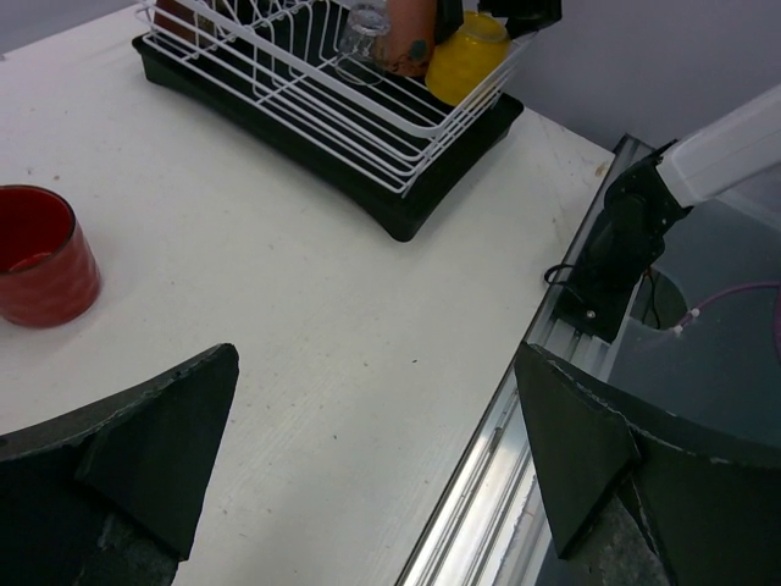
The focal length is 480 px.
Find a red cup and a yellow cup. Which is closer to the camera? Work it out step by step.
Red cup: at (50, 275), depth ≈ 35.5 cm
Yellow cup: at (465, 60), depth ≈ 55.4 cm
Depths: 35.5 < 55.4
Closer to the camera: red cup
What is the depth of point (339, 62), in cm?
59.4
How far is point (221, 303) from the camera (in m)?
0.447
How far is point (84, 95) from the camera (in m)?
0.558
